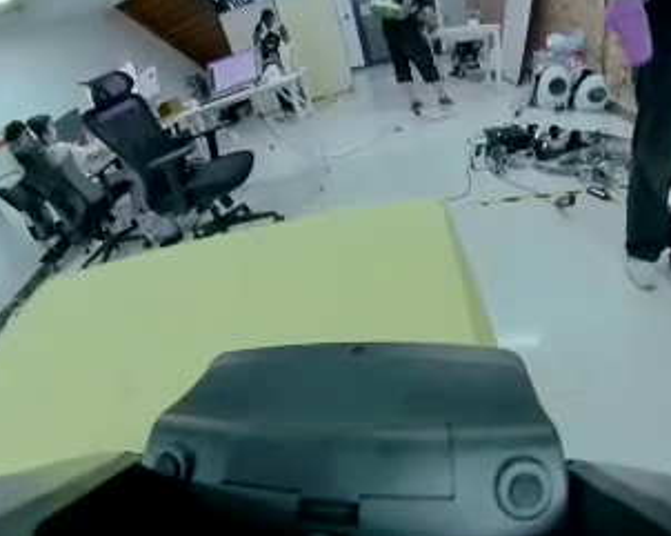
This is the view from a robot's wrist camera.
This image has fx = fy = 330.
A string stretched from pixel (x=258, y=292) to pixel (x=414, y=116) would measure 3.50 metres.
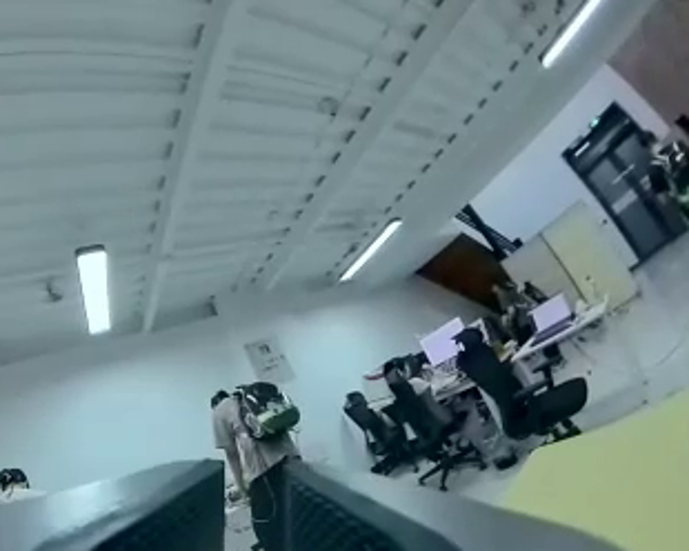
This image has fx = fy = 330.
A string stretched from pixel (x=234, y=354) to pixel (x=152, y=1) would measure 3.51 metres.
